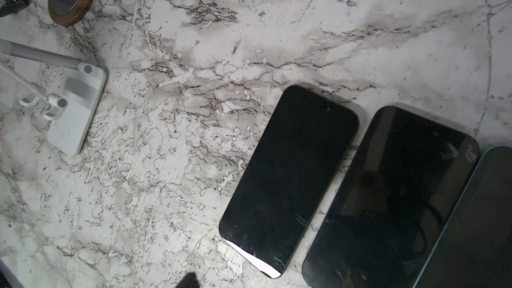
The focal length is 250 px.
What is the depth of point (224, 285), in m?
0.226
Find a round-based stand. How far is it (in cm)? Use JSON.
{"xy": [68, 10], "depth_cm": 34.1}
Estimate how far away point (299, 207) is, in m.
0.203
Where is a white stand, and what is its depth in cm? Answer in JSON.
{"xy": [80, 106], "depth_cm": 31.0}
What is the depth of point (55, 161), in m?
0.327
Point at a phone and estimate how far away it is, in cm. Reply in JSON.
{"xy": [310, 131], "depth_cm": 20.7}
